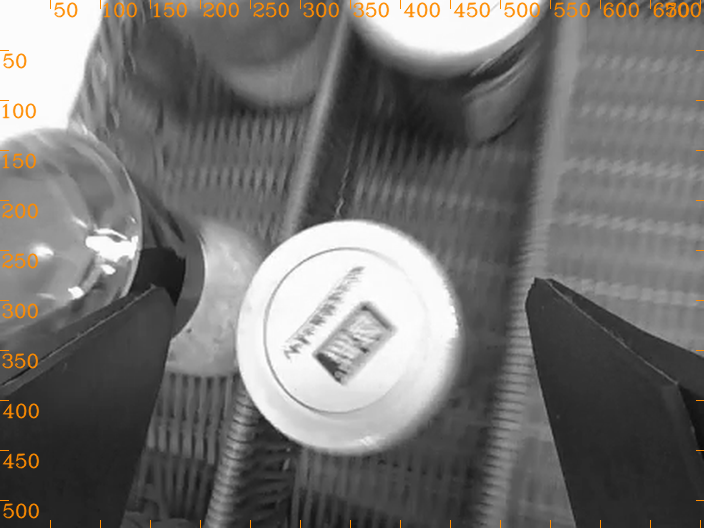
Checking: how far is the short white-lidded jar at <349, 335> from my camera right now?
16.5 cm
